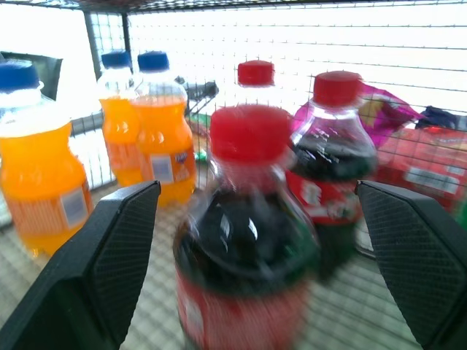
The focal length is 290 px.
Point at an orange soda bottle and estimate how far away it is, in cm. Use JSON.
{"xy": [159, 103], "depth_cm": 28.4}
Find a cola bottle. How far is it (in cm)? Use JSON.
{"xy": [333, 147], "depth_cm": 18.6}
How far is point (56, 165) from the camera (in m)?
0.23
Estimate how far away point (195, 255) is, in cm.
10.4
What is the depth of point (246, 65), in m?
0.22
